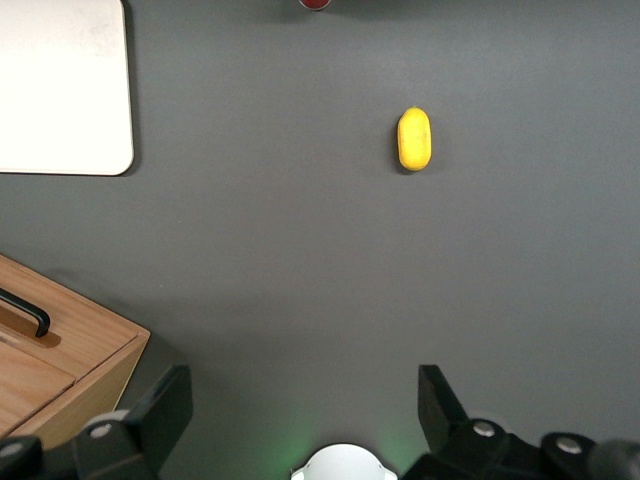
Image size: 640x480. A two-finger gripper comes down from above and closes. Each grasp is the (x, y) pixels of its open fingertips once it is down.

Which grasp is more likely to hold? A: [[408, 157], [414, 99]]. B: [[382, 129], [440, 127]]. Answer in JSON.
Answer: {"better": "B", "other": "finger_hits_object"}

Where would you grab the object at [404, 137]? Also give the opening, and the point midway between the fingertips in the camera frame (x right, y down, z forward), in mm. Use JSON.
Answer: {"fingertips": [[389, 141], [433, 139]], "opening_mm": 63, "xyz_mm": [126, -145, 556]}

